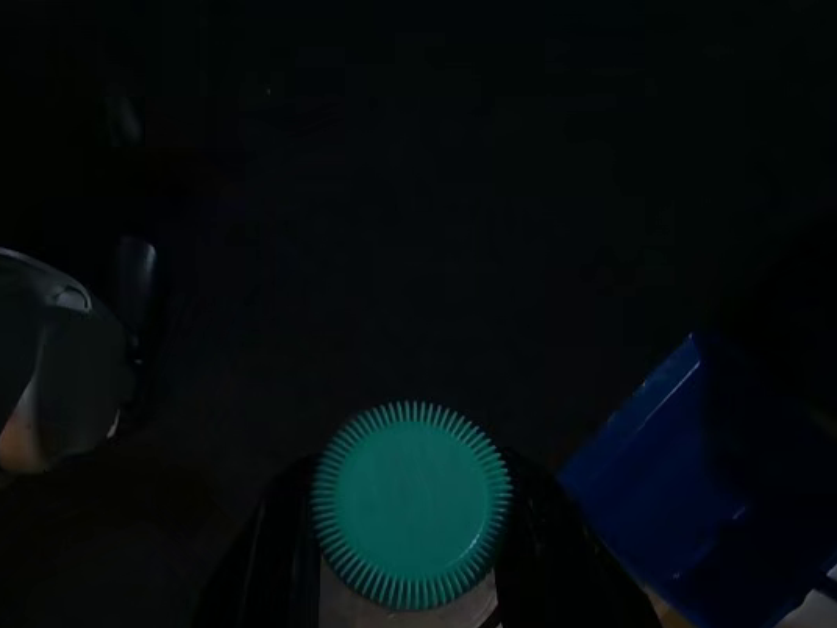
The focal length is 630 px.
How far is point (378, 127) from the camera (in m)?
0.563
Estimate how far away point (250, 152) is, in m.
0.557
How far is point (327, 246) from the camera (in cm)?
57.8
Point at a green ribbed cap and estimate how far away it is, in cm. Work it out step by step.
Location: (413, 485)
Endpoints: (377, 601), (439, 406)
Apparent span = sqrt((439 - 377)^2 + (601 - 406)^2) = 205 px
Real span: about 2.9 cm
Depth = focal length * real span / apparent span = 630 * 2.9 / 205 = 8.9 cm
